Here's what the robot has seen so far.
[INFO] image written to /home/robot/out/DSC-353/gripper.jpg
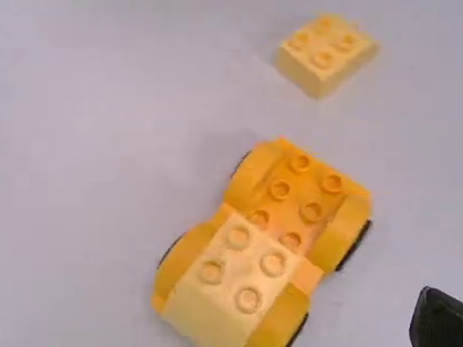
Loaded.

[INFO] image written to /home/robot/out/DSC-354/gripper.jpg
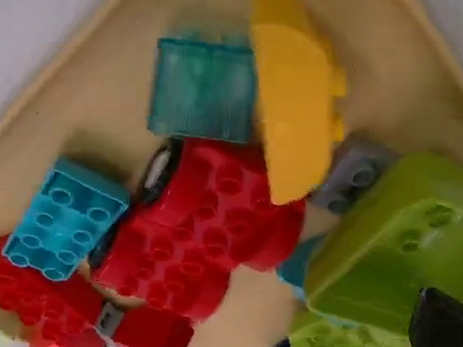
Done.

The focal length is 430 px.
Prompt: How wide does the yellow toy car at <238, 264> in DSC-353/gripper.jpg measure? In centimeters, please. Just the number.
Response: 5.2

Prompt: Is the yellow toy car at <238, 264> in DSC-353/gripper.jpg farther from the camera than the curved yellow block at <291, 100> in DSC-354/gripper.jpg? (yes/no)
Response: yes

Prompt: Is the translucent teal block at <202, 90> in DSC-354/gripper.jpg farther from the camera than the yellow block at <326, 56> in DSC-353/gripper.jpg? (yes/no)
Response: no

